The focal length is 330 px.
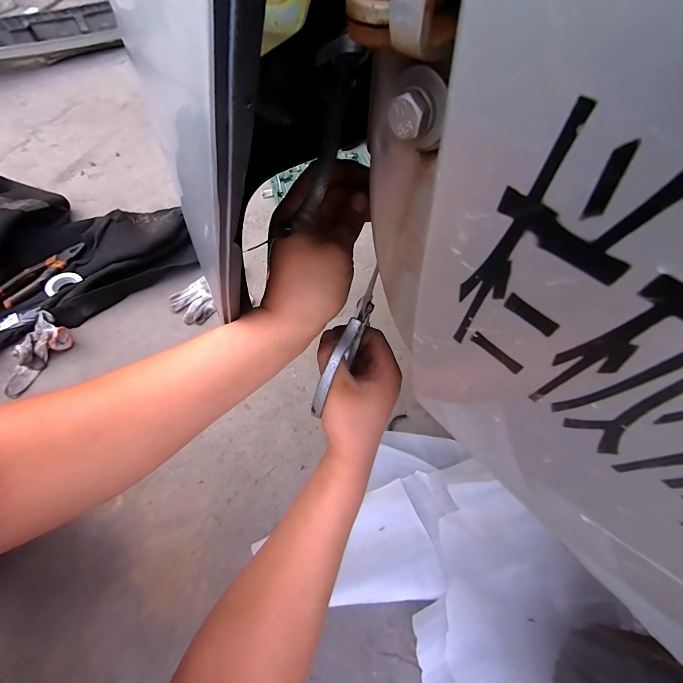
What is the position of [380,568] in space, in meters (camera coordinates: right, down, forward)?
(0.060, 0.351, 0.518)

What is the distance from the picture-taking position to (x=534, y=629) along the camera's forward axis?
20.85 inches

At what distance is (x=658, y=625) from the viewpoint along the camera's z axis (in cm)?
17.1

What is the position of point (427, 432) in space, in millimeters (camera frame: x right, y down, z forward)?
(166, 177, 650)

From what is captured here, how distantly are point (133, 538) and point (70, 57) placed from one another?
176.9 cm

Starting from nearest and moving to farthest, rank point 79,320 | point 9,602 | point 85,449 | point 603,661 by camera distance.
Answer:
1. point 85,449
2. point 603,661
3. point 9,602
4. point 79,320

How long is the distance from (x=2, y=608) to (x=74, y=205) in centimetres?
88.3

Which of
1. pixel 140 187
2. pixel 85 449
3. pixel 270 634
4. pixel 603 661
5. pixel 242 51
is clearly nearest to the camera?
pixel 242 51

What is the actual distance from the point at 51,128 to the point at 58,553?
1.266 m

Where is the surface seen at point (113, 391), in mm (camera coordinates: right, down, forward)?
(-170, 38, 244)

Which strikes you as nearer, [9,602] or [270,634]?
[270,634]

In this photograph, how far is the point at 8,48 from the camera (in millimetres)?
1146

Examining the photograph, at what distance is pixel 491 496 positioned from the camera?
0.520 metres

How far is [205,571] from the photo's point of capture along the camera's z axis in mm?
530

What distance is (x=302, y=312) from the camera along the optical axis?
25.7 centimetres

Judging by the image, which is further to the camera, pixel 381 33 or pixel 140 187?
pixel 140 187

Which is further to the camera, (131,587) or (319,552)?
(131,587)

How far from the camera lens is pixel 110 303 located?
73.8cm

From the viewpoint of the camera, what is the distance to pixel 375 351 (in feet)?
1.167

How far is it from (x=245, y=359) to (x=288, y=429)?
1.354ft

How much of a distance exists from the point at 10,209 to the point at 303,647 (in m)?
0.970

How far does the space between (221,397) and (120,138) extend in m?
1.214

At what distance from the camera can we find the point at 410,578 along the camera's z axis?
0.506m
